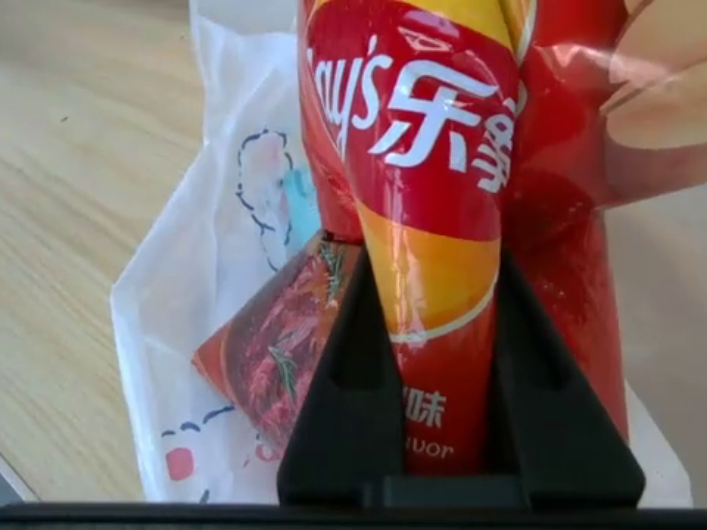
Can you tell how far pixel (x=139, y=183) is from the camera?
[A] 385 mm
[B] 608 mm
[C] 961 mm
A
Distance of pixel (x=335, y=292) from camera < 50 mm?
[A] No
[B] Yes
A
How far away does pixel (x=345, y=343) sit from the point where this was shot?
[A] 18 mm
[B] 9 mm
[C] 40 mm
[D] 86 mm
D
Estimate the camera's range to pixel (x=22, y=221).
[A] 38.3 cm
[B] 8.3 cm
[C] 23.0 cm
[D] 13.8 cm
A
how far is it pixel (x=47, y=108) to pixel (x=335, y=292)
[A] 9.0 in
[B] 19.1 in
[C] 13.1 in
B
